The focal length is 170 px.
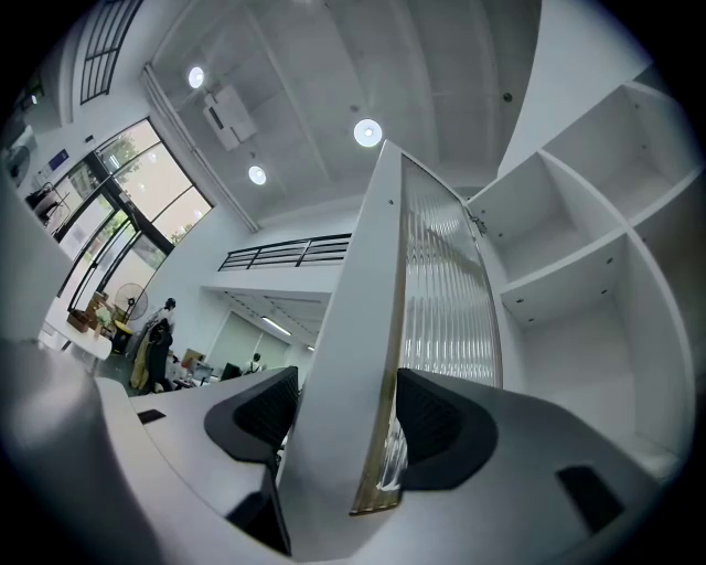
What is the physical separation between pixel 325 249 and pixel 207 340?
4.233m

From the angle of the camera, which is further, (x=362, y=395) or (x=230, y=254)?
(x=230, y=254)

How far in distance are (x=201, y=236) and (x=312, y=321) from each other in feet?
12.643

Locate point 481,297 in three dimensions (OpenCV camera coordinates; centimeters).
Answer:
(20.9, 1.7, 22.4)

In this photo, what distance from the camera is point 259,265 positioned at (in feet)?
11.369

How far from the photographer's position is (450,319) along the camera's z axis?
0.140m

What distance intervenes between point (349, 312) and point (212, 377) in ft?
18.705

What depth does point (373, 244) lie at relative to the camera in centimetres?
12.9

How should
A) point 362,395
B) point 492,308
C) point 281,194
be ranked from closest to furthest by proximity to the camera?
point 362,395
point 492,308
point 281,194

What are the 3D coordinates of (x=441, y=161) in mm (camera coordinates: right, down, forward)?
(2186, -2949, 3107)

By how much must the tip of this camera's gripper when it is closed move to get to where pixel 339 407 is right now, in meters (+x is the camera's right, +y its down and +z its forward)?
(0.001, 0.016, -0.024)

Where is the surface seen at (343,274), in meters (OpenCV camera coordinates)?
(-0.004, -0.008, 0.112)

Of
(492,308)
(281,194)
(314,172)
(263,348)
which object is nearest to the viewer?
(492,308)

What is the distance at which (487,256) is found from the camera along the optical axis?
31.7cm

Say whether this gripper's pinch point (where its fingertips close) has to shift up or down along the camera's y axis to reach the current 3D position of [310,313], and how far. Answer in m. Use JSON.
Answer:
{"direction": "down", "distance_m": 0.564}

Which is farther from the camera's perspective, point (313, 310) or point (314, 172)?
point (314, 172)

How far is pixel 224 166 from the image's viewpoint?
3401mm

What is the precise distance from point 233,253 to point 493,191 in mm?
5541

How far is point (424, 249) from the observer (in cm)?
16.2

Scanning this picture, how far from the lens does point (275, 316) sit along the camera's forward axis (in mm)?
4202

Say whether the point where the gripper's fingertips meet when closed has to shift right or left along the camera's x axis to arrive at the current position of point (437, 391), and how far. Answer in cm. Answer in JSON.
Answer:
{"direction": "right", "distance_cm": 4.4}

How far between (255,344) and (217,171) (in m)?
5.586

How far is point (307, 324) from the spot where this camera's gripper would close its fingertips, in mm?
4692

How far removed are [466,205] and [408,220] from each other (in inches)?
16.00

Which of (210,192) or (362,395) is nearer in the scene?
(362,395)

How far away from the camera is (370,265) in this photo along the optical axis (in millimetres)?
121

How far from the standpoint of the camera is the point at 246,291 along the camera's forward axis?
3081 millimetres
